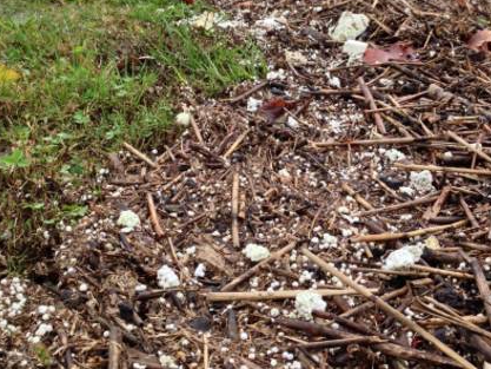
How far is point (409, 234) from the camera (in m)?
1.765
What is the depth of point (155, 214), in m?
1.848
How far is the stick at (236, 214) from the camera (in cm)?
186.1
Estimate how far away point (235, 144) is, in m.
2.143
